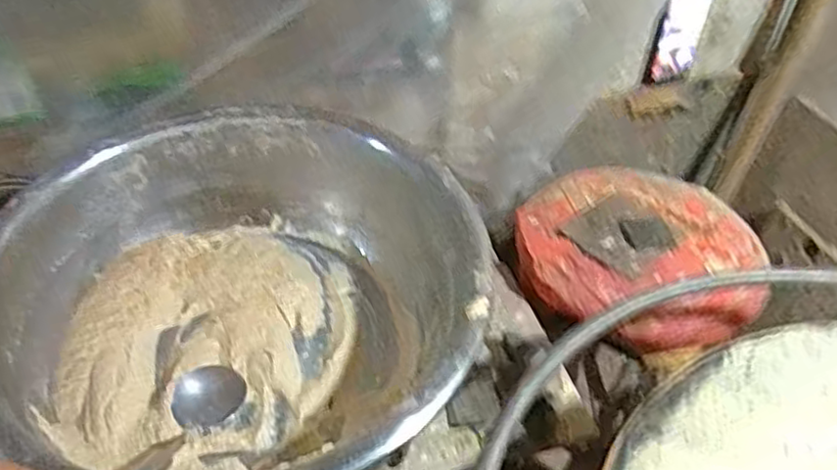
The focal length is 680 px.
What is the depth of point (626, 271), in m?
0.919
